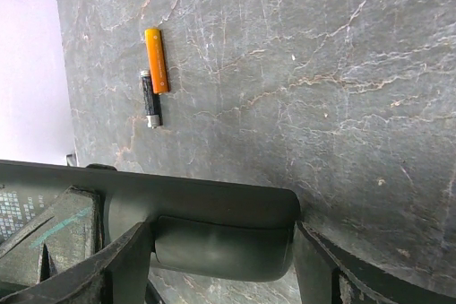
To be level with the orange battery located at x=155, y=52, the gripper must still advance 14.1 centimetres.
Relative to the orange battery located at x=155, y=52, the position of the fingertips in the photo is lower.
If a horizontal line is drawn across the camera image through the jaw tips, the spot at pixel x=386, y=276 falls below it.
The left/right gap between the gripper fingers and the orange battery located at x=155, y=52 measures 4.4 centimetres left.
